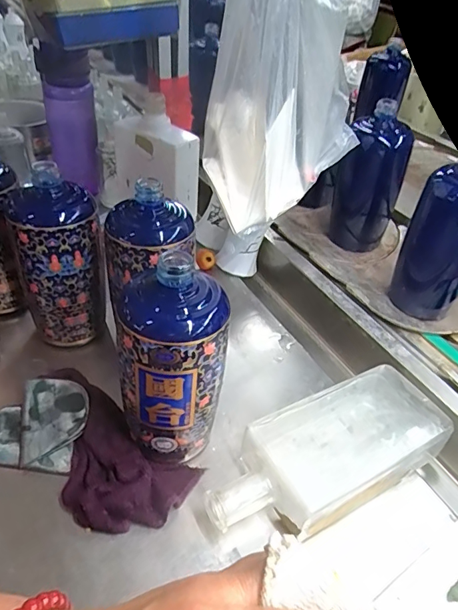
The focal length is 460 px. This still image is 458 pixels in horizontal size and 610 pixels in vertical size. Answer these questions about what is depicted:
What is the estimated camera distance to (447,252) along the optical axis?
507 millimetres

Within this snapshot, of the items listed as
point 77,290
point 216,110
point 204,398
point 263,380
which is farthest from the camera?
point 263,380

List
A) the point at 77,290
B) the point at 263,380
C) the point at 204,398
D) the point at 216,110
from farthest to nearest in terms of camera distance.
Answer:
the point at 263,380, the point at 77,290, the point at 216,110, the point at 204,398

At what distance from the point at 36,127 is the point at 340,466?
702 mm

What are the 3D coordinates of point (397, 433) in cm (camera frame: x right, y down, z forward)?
(14.6, 11.2, 39.9)

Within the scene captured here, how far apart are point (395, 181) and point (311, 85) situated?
224 millimetres

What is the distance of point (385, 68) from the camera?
0.850m

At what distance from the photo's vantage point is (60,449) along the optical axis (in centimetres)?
40.0

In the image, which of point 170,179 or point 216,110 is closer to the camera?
point 216,110

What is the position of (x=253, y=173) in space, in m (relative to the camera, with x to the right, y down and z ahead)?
(0.022, -0.120, 0.420)

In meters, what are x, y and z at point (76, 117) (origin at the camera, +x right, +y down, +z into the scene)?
(-0.234, -0.290, 0.710)

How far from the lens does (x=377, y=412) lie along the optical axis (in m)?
0.413

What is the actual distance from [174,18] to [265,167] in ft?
0.802

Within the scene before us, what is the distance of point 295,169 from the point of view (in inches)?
19.17

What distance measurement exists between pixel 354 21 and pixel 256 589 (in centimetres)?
218.7

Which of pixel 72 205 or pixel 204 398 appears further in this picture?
pixel 72 205

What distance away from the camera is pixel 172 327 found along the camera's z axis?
32.1 cm

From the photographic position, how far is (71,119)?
2.339 ft

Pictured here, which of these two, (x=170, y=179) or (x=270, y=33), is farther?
(x=170, y=179)

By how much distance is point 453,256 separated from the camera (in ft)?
1.662

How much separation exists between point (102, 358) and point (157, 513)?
0.613 feet

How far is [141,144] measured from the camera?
0.557m

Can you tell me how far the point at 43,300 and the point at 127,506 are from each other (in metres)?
0.215
